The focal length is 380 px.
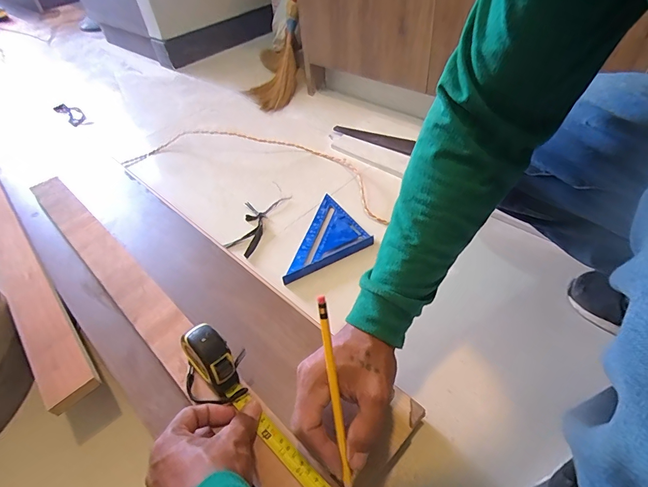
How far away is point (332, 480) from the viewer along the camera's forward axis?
1.169 ft

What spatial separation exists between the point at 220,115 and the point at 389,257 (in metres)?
0.93

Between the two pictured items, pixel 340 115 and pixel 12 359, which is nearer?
pixel 12 359

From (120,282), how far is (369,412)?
414mm

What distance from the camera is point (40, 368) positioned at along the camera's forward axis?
1.511 feet

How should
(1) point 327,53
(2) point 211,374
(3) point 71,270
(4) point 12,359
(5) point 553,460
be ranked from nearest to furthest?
(2) point 211,374, (5) point 553,460, (4) point 12,359, (3) point 71,270, (1) point 327,53

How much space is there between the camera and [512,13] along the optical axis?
0.28 metres

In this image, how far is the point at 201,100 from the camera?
4.080 ft

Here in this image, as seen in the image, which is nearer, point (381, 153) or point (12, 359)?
point (12, 359)

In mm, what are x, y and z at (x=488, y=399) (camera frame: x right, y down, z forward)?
(216, 204, 504)

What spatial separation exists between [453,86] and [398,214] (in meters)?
0.13

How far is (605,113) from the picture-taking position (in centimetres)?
38.0

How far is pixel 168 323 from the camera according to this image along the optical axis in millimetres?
502

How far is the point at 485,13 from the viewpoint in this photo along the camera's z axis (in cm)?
31.1

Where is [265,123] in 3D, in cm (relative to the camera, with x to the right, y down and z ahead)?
(-16.5, -33.6, 107.7)

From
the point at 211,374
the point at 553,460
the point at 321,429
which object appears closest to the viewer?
the point at 321,429

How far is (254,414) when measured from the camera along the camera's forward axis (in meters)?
0.40

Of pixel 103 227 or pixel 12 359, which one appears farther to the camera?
pixel 103 227

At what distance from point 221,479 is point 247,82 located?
1.51 metres

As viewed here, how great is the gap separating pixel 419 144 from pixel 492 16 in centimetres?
12.1

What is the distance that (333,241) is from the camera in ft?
2.31

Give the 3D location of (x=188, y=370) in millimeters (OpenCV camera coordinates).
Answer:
(-156, 146, 442)

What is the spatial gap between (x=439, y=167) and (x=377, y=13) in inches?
26.12
